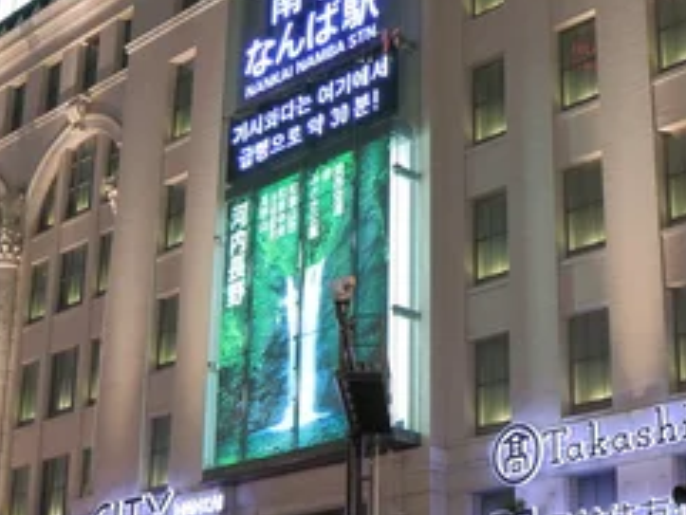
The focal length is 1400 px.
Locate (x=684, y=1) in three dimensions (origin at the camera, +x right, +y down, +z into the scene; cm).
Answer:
(894, -673, 3615)

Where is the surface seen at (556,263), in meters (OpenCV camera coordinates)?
(5.59, 0.15, 36.39)

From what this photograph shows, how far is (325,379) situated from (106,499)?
11.0m

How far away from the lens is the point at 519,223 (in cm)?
3747

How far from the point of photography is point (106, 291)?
50.6 m

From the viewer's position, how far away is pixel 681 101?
3493 cm

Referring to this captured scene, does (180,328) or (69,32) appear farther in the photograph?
(69,32)

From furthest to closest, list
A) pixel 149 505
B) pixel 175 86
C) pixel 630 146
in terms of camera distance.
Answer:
pixel 175 86, pixel 149 505, pixel 630 146

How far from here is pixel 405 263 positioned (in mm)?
39016

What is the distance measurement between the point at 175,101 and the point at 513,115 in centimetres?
1620

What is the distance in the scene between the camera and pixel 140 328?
157 feet

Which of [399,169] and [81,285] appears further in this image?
[81,285]

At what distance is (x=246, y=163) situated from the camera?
145ft

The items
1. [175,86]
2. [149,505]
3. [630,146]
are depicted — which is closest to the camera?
[630,146]

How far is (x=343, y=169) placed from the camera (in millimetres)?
41105

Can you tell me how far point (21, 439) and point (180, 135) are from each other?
13.0m

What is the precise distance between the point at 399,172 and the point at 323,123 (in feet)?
11.7

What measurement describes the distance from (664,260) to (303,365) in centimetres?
1114

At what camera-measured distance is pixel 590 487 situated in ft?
112

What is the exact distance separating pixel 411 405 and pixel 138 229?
1547 cm

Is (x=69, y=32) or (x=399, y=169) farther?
(x=69, y=32)

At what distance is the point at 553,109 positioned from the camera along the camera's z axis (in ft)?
124

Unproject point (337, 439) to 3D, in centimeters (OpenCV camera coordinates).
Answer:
(-14, 489, 3780)
